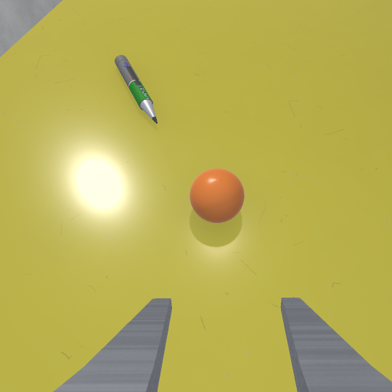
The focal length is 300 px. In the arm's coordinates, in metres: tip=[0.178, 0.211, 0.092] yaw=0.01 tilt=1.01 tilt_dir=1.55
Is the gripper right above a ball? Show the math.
Ball: at (217, 195)
Going straight down, the gripper lands at: (219, 339)
Gap right in the picture ~ -0.002 m
Gap up in the picture ~ 0.083 m
Picture right, in the arm's axes = (cos(yaw), sin(yaw)) = (cos(0.01), sin(0.01)) = (1.000, 0.010)
Picture up, in the arm's axes = (-sin(yaw), cos(yaw)) = (-0.010, 1.000)
Move = gap right * picture right + gap up * picture up = -0.002 * (1.000, 0.010) + 0.083 * (-0.010, 1.000) = (-0.003, 0.083) m
Goal = tip + move = (0.178, 0.211) + (-0.003, 0.083) = (0.175, 0.294) m
Length of the move = sqrt((-0.003)**2 + 0.083**2) = 0.083 m
Lined up (within 0.02 m)? 0.083 >= 0.02, so no
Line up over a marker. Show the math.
Marker: at (136, 86)
Going straight down, the gripper lands at: (219, 339)
Gap right in the picture ~ -0.082 m
Gap up in the picture ~ 0.222 m
Picture right, in the arm's axes = (cos(yaw), sin(yaw)) = (cos(0.01), sin(0.01)) = (1.000, 0.010)
Picture up, in the arm's axes = (-sin(yaw), cos(yaw)) = (-0.010, 1.000)
Move = gap right * picture right + gap up * picture up = -0.082 * (1.000, 0.010) + 0.222 * (-0.010, 1.000) = (-0.084, 0.221) m
Goal = tip + move = (0.178, 0.211) + (-0.084, 0.221) = (0.094, 0.432) m
Length of the move = sqrt((-0.084)**2 + 0.221**2) = 0.236 m
Already lined up (within 0.02 m)? 0.236 >= 0.02, so no
